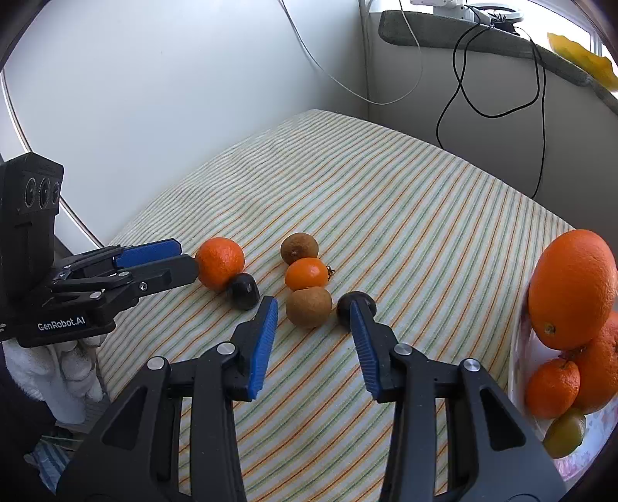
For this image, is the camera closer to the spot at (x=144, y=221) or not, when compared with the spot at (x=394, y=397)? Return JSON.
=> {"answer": false}
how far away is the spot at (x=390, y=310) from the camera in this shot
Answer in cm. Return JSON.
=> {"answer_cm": 14.2}
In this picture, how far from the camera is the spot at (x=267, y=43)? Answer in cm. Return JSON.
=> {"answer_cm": 26.1}
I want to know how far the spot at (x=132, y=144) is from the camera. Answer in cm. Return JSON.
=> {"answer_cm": 22.1}
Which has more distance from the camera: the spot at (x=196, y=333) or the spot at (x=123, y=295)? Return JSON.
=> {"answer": "spot at (x=196, y=333)"}
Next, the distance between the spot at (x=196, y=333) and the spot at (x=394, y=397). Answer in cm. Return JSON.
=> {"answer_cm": 13.9}
